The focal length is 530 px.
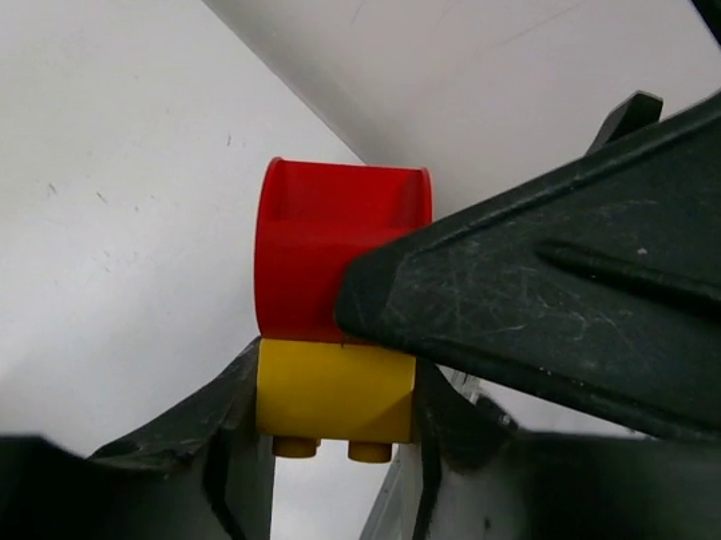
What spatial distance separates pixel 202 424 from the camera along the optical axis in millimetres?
84

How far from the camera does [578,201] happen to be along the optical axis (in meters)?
0.088

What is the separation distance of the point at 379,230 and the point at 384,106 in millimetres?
564

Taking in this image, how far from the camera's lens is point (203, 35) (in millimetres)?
581

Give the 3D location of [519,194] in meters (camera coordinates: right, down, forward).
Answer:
(0.026, -0.013, 0.088)

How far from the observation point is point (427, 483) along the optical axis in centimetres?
7.7

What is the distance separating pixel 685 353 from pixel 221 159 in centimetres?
50.9

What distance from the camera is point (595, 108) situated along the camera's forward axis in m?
0.530

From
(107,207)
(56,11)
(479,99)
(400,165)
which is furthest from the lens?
(400,165)

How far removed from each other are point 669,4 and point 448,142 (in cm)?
25.2

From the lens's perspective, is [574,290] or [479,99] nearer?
[574,290]

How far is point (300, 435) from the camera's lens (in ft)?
0.359

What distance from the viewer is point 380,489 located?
20.01 inches

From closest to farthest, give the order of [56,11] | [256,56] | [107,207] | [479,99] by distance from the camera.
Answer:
[107,207] → [56,11] → [479,99] → [256,56]

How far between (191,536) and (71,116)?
489 millimetres

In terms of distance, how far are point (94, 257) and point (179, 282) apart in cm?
7.1

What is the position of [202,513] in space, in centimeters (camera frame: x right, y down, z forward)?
(-2.1, 3.3, 6.8)

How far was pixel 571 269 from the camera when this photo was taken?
0.087 meters

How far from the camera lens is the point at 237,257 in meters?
0.509

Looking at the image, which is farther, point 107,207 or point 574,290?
point 107,207

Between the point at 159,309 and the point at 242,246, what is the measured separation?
106 mm

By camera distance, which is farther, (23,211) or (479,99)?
(479,99)

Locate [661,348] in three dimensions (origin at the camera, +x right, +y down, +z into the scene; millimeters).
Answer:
(50, 13, 85)
